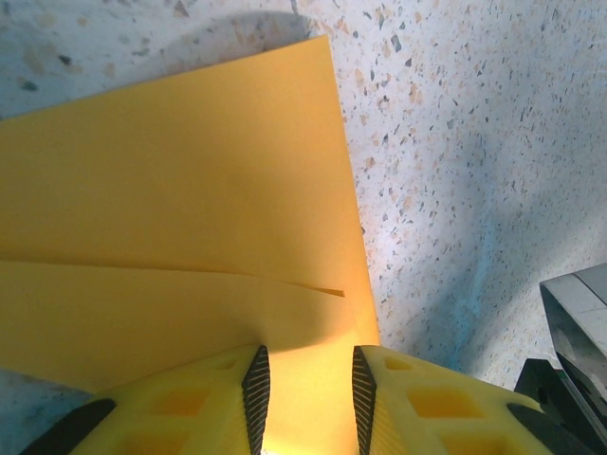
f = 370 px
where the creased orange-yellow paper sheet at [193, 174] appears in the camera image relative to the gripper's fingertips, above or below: Above.
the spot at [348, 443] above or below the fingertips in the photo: Below.
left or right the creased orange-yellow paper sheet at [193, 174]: Left.
